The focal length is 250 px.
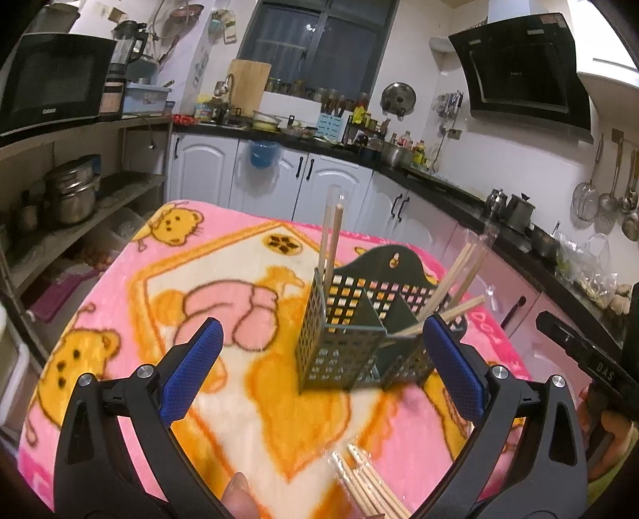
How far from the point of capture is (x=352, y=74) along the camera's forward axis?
164.5 cm

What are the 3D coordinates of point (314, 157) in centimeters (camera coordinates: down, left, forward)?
(-55.9, 3.0, 134.8)

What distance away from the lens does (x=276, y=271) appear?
442 millimetres

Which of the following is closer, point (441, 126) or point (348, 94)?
point (441, 126)

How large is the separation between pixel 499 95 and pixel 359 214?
1194 mm

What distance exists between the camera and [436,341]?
94mm

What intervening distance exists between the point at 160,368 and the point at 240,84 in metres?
1.981

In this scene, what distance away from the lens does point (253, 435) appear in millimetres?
184

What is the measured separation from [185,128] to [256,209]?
679 millimetres

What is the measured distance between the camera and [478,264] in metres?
0.246

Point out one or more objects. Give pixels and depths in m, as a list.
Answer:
- pink bear blanket (240, 288): 0.374 m
- dark green perforated utensil caddy (340, 351): 0.221 m

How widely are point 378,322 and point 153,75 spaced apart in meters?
1.559

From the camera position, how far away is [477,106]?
3.576 ft

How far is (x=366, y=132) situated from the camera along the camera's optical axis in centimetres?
171.6

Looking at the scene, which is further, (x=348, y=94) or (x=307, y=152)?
(x=348, y=94)

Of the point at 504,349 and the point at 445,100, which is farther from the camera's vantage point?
the point at 445,100

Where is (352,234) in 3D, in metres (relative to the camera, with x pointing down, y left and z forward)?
(-0.055, -0.094, 0.694)

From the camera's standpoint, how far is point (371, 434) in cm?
21.1
